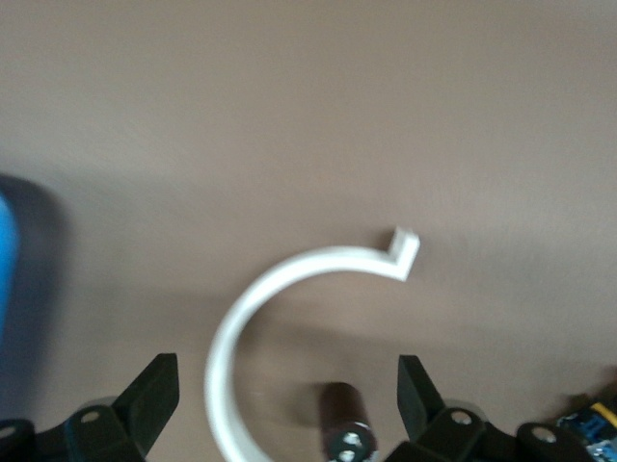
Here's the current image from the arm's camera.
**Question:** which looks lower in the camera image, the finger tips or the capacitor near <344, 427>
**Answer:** The capacitor near <344, 427>

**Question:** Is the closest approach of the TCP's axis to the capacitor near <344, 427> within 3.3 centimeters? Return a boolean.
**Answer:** False

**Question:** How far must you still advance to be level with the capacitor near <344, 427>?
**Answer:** 20 millimeters

